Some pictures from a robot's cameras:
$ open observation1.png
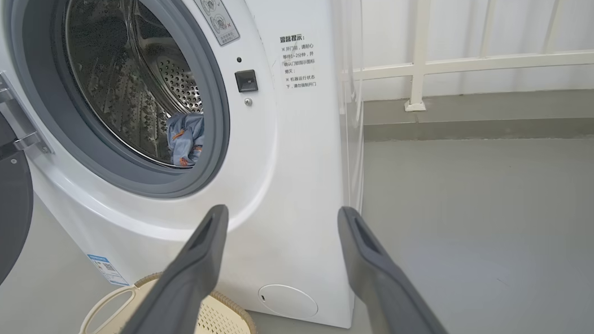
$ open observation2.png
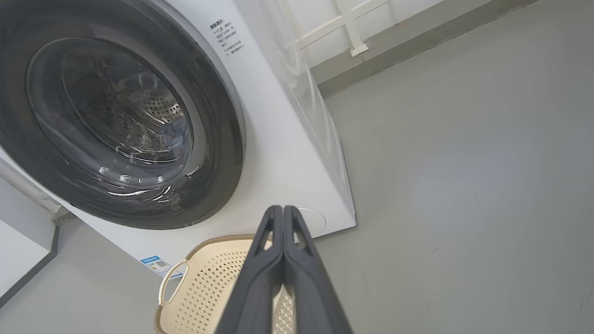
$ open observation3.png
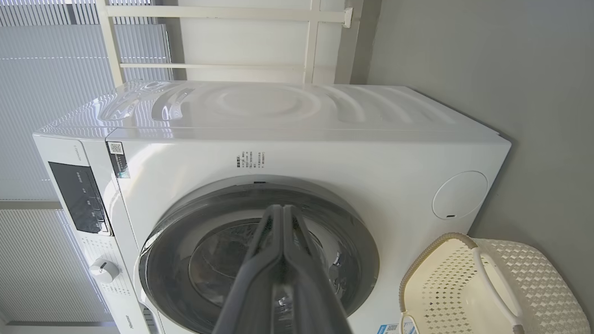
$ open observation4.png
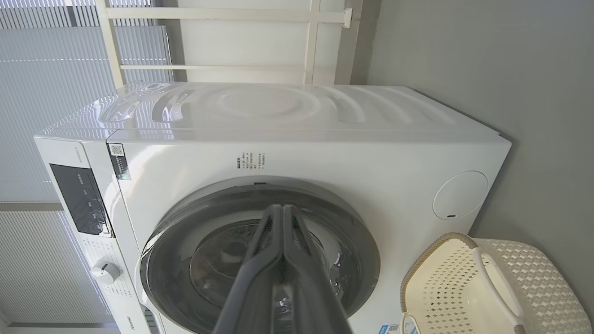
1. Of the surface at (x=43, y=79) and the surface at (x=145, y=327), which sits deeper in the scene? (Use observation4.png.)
The more distant is the surface at (x=43, y=79).
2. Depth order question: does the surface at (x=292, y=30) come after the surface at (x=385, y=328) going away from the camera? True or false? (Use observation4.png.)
true
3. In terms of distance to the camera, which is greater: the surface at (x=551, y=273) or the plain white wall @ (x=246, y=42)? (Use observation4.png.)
The plain white wall @ (x=246, y=42), it's more distant.
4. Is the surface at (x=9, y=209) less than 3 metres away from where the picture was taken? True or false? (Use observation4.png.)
true
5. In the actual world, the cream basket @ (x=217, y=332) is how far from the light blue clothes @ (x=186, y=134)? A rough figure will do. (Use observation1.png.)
Somewhere around 0.36 metres.
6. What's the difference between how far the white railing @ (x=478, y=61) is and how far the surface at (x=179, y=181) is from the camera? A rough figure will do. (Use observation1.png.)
Roughly 0.56 metres farther from the camera.
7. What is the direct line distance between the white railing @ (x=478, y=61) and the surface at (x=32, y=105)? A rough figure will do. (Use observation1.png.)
Somewhere around 1.19 metres.
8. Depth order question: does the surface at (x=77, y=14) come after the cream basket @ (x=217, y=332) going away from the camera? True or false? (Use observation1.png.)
false
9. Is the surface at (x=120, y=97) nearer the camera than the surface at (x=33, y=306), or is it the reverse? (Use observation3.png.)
It's the surface at (x=120, y=97).
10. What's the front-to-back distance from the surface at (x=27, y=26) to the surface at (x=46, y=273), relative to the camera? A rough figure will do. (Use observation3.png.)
By about 0.56 metres.
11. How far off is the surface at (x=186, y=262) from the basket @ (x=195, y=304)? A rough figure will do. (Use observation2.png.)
They're about 0.10 metres apart.
